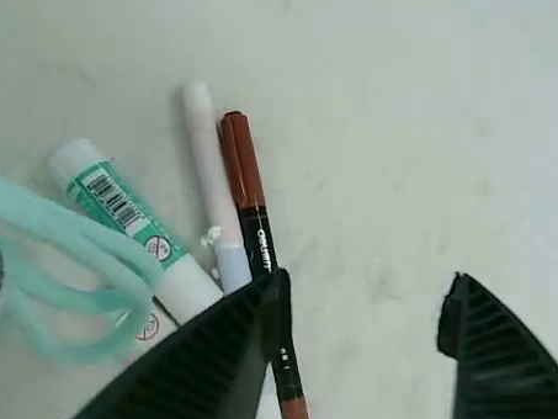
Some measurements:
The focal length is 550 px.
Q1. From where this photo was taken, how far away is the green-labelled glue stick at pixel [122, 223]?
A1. From the lens, the green-labelled glue stick at pixel [122, 223] is about 228 mm away.

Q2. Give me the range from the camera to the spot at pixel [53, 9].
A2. Seen from the camera, the spot at pixel [53, 9] lies at a depth of 252 mm.

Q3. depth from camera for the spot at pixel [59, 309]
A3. In this image, the depth of the spot at pixel [59, 309] is roughly 237 mm.

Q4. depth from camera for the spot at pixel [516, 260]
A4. The range from the camera to the spot at pixel [516, 260] is 253 mm.

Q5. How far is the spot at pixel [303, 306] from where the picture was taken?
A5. By my estimate, the spot at pixel [303, 306] is 242 mm from the camera.

